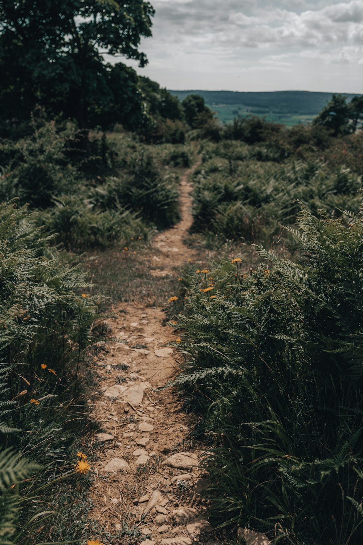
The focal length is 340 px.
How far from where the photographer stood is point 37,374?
2.81m

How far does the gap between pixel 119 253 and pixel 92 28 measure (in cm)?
1163

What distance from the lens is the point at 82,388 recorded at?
311cm

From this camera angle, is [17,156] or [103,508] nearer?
[103,508]

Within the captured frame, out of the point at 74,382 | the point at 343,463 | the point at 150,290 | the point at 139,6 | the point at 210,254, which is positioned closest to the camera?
the point at 343,463

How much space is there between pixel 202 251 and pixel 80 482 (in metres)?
6.13

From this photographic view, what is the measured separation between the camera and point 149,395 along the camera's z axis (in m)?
3.44

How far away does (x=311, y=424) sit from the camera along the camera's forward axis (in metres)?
2.04

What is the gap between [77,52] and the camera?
1554 cm

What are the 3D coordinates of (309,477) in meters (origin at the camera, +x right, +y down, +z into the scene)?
(0.68, 1.08, 1.80)

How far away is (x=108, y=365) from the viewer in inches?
150

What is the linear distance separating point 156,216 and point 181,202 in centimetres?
274

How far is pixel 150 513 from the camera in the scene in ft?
7.26

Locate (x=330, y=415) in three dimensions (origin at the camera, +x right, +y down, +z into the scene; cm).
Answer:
(91, 88, 209)

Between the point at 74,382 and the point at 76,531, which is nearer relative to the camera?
the point at 76,531

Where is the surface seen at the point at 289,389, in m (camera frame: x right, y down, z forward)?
(0.72, 0.78, 2.27)

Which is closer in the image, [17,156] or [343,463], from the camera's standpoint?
[343,463]

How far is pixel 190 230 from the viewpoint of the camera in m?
10.2

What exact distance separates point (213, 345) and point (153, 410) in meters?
0.91

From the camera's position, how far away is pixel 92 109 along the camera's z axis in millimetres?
17312

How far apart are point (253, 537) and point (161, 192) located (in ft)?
32.9

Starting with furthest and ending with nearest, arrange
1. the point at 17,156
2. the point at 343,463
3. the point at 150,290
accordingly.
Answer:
1. the point at 17,156
2. the point at 150,290
3. the point at 343,463

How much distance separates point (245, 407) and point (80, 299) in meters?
1.94
